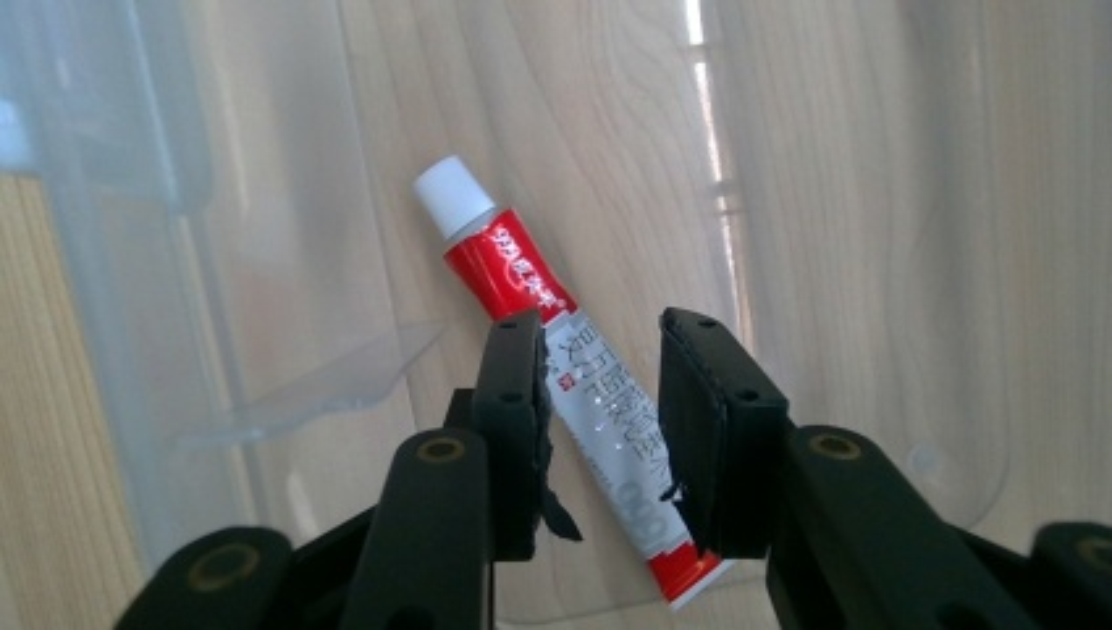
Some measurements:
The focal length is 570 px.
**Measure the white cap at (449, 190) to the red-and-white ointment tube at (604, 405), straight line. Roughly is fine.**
6 cm

